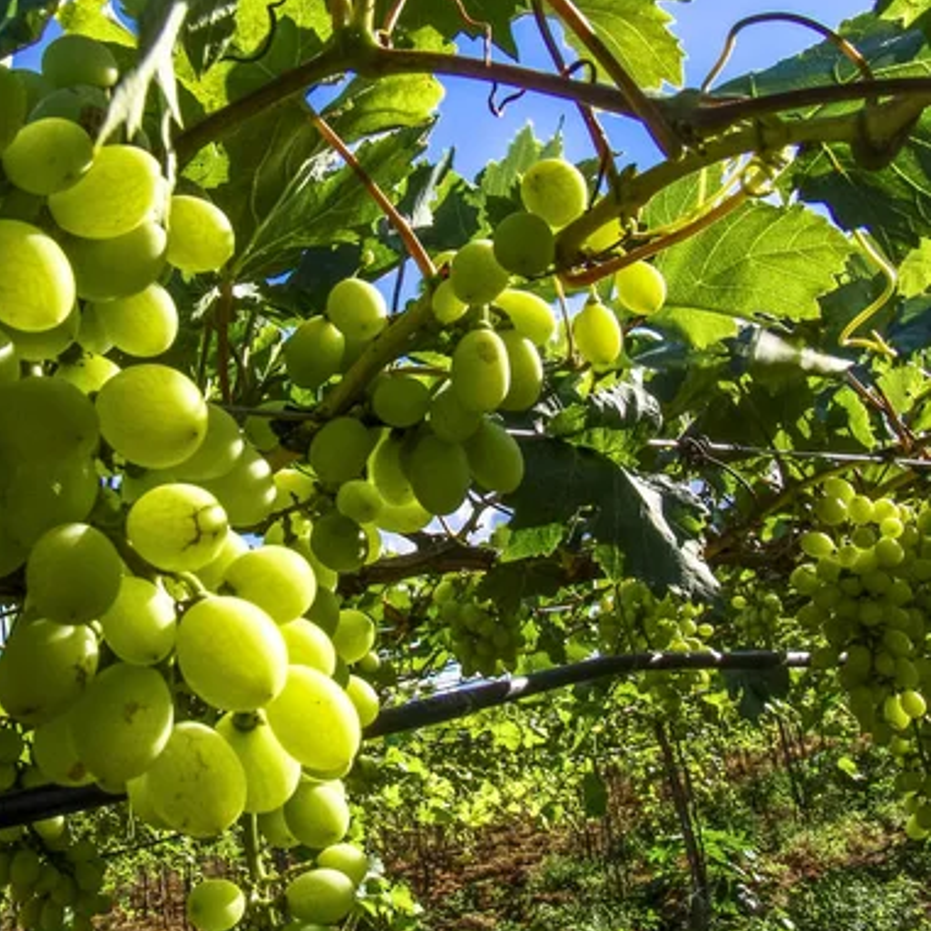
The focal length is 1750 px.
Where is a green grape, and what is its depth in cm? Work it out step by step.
Position in the image: (123, 724)
Edge pixels: (103, 788), (140, 668)
Size in pixels = √((140 − 103)² + (788 − 668)²) = 126 px
Real size ≈ 2.4 cm
Distance from the camera = focal length × real size ÷ size in pixels = 1750 × 2.4 ÷ 126 = 33.3 cm
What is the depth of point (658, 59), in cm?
54.4
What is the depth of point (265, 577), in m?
0.373
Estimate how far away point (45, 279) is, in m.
0.329
